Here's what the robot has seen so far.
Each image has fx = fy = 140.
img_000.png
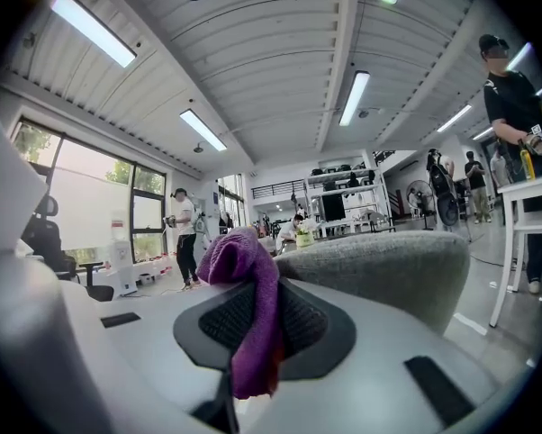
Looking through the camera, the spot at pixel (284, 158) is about 388 cm away.
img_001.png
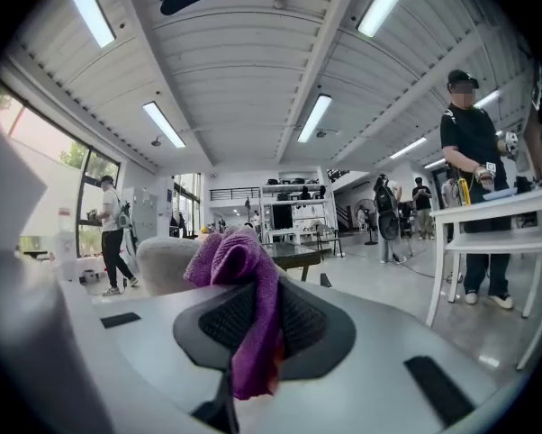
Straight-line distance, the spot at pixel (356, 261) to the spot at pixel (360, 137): 297 cm.
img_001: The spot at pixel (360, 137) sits 277 cm from the camera.
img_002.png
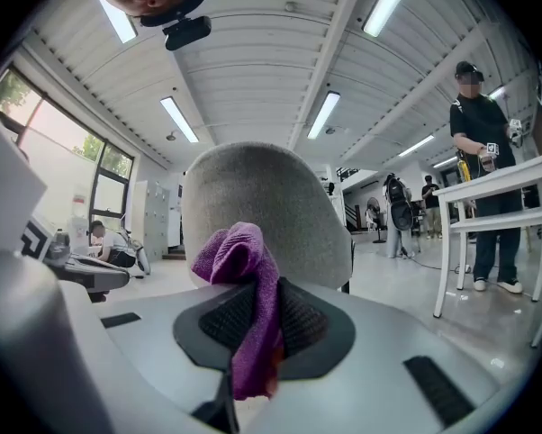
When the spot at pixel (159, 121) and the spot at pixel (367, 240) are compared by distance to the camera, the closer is the spot at pixel (159, 121).
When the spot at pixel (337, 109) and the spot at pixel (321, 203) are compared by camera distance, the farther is the spot at pixel (337, 109).
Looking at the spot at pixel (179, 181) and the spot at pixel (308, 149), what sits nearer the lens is the spot at pixel (308, 149).
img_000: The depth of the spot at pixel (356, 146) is 338 cm.
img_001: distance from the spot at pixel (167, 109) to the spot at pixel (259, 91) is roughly 163 cm
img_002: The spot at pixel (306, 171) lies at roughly 21 cm from the camera.
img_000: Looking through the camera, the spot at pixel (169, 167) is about 304 cm away.
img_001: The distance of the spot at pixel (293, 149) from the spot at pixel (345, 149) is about 159 cm.
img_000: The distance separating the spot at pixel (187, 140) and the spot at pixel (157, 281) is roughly 309 cm.
